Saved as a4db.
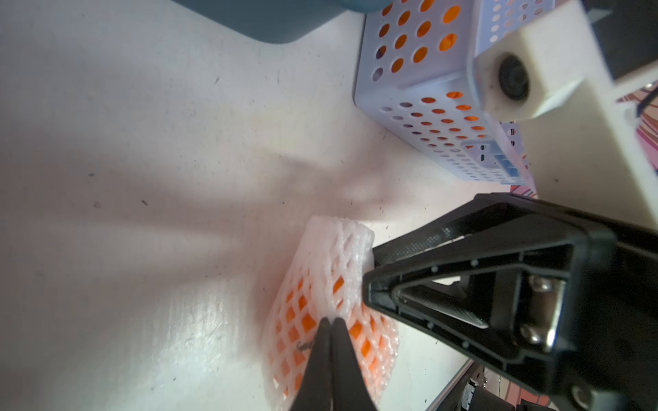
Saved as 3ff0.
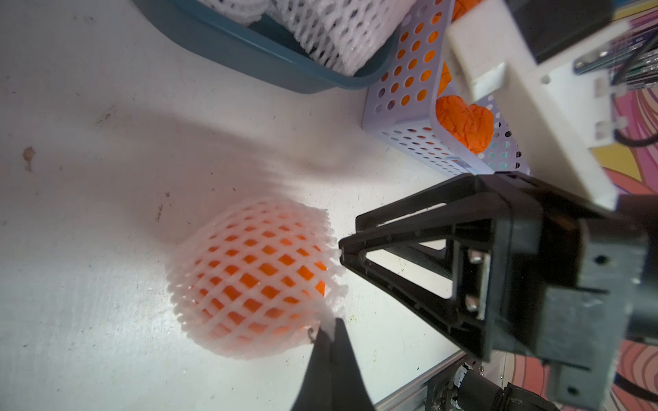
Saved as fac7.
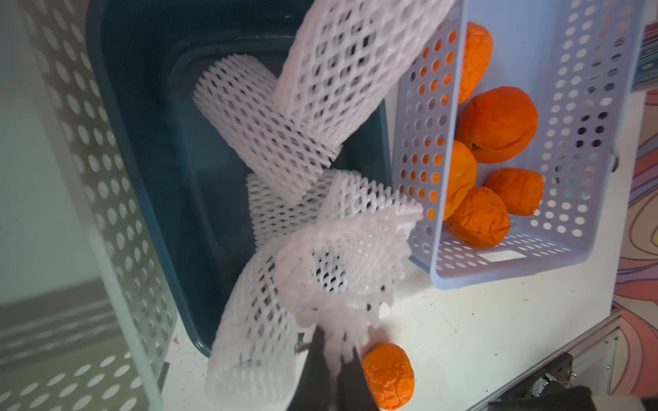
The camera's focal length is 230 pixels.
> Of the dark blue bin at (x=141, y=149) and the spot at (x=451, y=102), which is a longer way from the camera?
The spot at (x=451, y=102).
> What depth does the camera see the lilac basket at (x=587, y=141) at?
About 27.7 centimeters.
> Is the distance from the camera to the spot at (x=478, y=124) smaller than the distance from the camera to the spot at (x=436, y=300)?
Yes.
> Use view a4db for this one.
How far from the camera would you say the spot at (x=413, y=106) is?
About 14.8 centimeters.
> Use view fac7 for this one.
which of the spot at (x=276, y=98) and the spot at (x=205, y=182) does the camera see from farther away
The spot at (x=205, y=182).
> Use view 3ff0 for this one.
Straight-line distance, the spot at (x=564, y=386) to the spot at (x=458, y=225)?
About 6.5 centimeters.
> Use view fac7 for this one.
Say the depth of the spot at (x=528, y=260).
About 24.9 centimeters.
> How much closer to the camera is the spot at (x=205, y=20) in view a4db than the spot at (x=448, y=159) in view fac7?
8.1 centimeters.
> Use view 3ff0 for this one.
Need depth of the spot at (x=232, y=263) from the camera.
About 11.0 centimeters.
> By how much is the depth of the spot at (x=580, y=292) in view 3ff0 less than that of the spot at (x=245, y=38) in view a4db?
3.0 centimeters.
